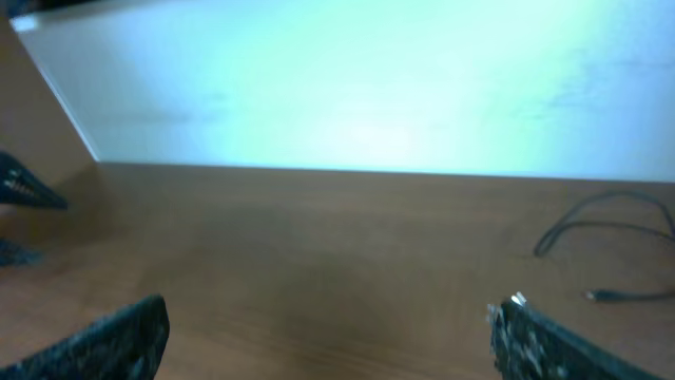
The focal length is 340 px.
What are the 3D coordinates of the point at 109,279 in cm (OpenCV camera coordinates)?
(-36.0, 14.4, 54.2)

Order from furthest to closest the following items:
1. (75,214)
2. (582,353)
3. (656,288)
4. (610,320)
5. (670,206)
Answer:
(75,214) > (670,206) > (656,288) > (610,320) > (582,353)

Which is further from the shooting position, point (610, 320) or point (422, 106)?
point (422, 106)

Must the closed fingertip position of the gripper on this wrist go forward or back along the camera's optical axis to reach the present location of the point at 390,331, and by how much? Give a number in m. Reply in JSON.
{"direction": "forward", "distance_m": 0.293}

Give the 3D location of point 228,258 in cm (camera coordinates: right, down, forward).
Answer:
(-16.8, 10.9, 54.2)

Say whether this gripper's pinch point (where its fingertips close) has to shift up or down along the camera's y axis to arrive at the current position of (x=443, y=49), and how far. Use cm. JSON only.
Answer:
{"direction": "up", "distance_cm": 26.0}

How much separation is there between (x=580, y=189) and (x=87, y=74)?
111.3 centimetres

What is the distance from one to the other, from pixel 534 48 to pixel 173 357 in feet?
2.117

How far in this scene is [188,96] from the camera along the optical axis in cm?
78.3

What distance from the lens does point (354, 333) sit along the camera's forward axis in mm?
394

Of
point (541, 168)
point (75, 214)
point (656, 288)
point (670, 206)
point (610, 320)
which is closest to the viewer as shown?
point (610, 320)

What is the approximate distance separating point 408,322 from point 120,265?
47.8 centimetres

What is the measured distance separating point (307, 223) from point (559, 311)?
37.4cm

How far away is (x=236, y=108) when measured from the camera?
751 millimetres

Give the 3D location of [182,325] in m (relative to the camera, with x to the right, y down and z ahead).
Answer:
(-0.196, 0.176, 0.440)

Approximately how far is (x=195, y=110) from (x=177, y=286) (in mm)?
448

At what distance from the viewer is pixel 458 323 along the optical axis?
15.07 inches

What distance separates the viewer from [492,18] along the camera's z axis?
50.6cm

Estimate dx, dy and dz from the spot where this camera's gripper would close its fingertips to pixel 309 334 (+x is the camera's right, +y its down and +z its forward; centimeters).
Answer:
(-2.9, 13.6, 30.7)

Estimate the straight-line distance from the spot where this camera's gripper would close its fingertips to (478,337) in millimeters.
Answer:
336

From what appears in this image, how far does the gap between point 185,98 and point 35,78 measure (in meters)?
0.445

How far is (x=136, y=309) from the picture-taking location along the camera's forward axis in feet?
0.265

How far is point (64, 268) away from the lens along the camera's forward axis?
586 mm

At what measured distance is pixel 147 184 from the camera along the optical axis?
2.716 feet

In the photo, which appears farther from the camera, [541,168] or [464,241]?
[541,168]

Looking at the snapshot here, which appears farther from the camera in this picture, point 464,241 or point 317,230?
point 317,230

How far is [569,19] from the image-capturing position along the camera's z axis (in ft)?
1.560
